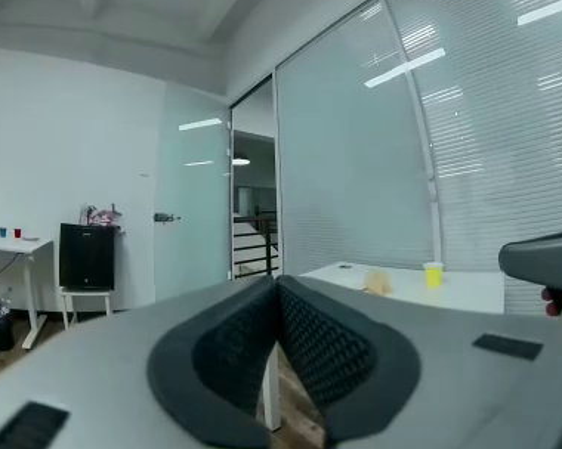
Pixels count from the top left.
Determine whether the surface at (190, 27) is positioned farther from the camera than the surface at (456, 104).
Yes.

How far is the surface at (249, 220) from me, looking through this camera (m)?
2.89

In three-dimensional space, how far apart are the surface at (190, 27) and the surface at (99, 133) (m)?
1.89

